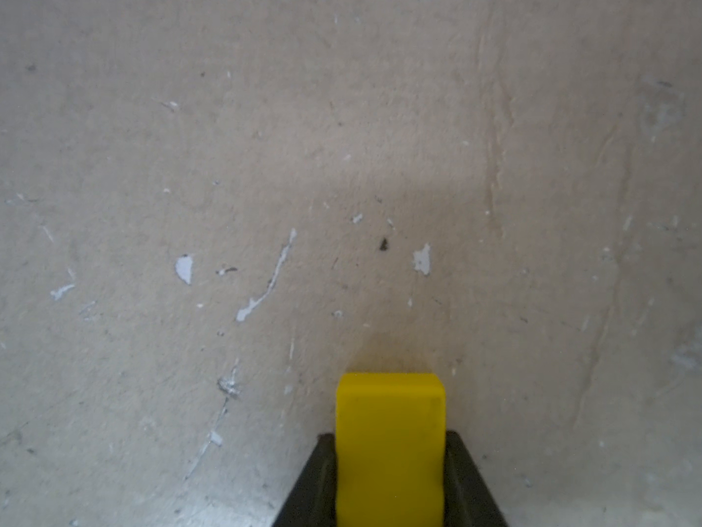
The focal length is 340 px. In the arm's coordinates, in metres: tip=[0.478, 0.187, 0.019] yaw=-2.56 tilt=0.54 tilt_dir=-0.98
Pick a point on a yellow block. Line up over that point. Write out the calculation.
Yellow block: pixel (388, 405)
Going straight down, the gripper lands at: (380, 455)
Error right in the image ≈ 0.002 m
Error up in the image ≈ 0.016 m
Image right, in the arm's axes = (cos(yaw), sin(yaw)) = (cos(-2.56), sin(-2.56)) = (-0.836, -0.549)
Image up, in the arm's axes = (-sin(yaw), cos(yaw)) = (0.549, -0.836)
Move = error right * image right + error up * image up = 0.002 * (-0.836, -0.549) + 0.016 * (0.549, -0.836) = (0.007, -0.014) m
New position = tip + move = (0.478, 0.187) + (0.007, -0.014) = (0.485, 0.173) m
Length of the move = sqrt(0.007^2 + (-0.014)^2) = 0.016 m
Lined up before moving (within 0.02 m)? 0.016 < 0.02, so yes
